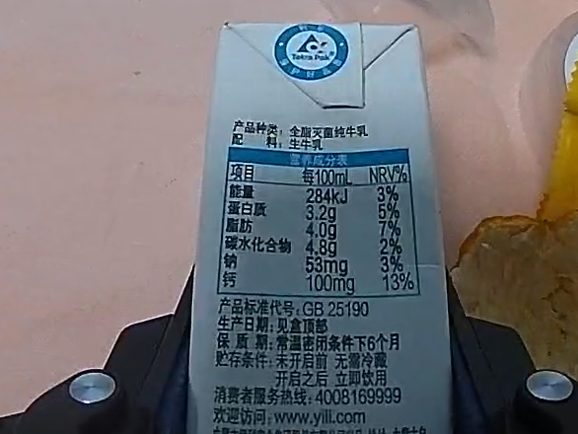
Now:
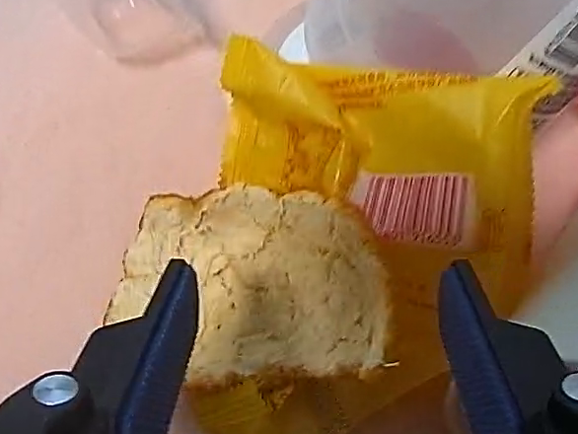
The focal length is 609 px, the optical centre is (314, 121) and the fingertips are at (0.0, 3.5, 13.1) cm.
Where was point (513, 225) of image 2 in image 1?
out of view
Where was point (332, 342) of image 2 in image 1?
out of view
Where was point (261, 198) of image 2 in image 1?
out of view
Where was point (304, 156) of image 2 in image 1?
out of view
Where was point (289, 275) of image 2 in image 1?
out of view
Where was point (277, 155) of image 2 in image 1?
out of view
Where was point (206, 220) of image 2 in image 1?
[556, 243]
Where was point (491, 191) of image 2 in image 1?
out of view
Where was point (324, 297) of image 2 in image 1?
out of view
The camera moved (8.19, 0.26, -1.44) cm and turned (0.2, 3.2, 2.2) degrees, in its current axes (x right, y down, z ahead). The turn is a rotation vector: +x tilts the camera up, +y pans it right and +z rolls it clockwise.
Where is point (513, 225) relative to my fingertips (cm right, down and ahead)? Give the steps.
Match in image 1: out of view, so can't triangulate
Depth ≈ 14.3 cm
Right of the camera ≈ 4.9 cm
Down from the camera ≈ 2.6 cm
Offset = (right, down, depth) − fingertips = (4.9, 2.6, 14.3) − (0.0, 3.5, 13.1) = (4.9, -0.9, 1.2) cm
Is that point where the fingertips would close? maybe
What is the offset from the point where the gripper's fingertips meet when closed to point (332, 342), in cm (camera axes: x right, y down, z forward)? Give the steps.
Match in image 1: out of view, so can't triangulate
Depth ≈ 13.0 cm
Right of the camera ≈ 0.4 cm
Down from the camera ≈ 4.9 cm
Offset = (right, down, depth) − fingertips = (0.4, 4.9, 13.0) − (0.0, 3.5, 13.1) = (0.4, 1.4, -0.1) cm
Is that point where the fingertips would close? maybe
